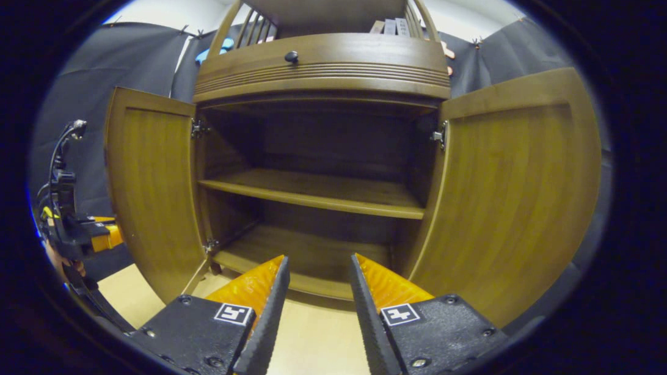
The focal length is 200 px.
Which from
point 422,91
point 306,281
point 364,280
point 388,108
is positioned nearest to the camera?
point 364,280

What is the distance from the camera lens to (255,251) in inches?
22.15

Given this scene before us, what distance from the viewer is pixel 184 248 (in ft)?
1.154

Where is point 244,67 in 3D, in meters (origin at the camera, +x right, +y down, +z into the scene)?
(-0.173, -0.274, 0.292)

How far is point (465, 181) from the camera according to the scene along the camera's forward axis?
0.678 ft

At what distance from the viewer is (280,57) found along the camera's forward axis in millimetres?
277

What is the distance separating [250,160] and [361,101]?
45.5cm

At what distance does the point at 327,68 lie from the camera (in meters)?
0.268

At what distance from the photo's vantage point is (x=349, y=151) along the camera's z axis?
0.624 meters

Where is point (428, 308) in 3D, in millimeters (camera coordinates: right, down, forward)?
(45, 62, 65)

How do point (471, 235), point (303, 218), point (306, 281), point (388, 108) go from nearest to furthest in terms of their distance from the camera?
point (471, 235)
point (388, 108)
point (306, 281)
point (303, 218)

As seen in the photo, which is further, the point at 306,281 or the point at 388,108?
the point at 306,281

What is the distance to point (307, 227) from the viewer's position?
72.3cm

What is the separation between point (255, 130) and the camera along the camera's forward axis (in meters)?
0.600

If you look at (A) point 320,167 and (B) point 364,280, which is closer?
(B) point 364,280

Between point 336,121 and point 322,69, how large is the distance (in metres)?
0.336

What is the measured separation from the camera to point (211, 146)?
420 mm

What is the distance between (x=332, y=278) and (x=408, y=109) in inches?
20.14

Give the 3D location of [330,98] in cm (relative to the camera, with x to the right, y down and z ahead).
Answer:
(-0.2, -16.7, 29.5)

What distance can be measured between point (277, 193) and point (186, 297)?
0.326 meters

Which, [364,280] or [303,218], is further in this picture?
[303,218]

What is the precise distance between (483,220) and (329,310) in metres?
0.526

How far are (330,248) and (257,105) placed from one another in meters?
0.538
